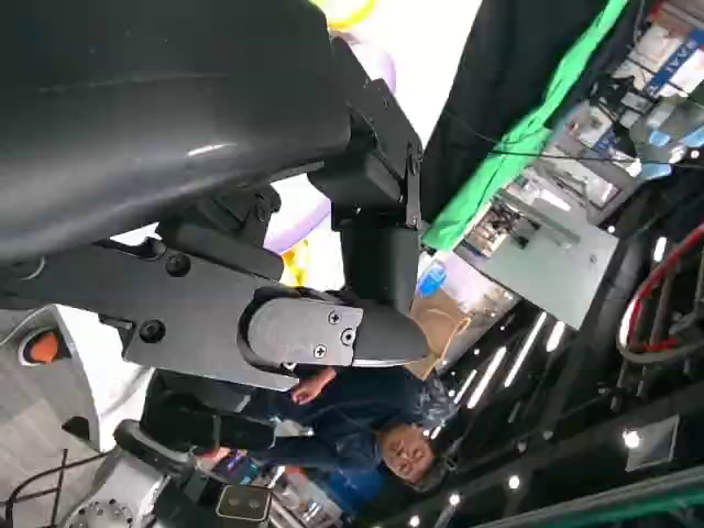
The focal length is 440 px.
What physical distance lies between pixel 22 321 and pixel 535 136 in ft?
4.851

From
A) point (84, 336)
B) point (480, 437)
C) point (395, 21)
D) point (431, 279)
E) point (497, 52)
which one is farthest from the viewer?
point (480, 437)

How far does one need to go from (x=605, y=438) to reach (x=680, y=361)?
0.649m

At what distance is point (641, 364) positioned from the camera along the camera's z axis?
279.8 centimetres

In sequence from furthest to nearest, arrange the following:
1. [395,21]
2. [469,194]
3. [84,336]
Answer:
[469,194]
[395,21]
[84,336]

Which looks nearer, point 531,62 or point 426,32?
point 426,32

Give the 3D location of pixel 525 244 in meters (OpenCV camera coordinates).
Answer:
(0.552, -0.070, 1.429)

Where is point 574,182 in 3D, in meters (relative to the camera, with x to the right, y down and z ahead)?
(2.342, -0.909, 4.656)

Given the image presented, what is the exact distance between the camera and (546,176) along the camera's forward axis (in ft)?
15.176

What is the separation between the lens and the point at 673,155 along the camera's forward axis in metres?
1.120

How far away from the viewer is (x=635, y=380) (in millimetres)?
2907

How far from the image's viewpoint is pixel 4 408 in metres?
1.343

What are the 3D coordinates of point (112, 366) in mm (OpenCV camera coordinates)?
(-190, 79, 334)

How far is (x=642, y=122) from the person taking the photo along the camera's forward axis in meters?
1.072

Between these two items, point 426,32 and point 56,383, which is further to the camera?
point 56,383

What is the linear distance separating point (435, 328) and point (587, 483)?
2.150m

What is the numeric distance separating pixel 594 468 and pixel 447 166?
268.0 centimetres

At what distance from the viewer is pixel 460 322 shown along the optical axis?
1551mm

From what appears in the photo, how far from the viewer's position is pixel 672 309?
3.046 meters

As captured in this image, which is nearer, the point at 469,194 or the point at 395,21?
the point at 395,21

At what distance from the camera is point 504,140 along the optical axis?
2.835 feet

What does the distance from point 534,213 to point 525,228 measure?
0.062m

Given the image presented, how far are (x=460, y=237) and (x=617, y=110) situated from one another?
1.733 feet
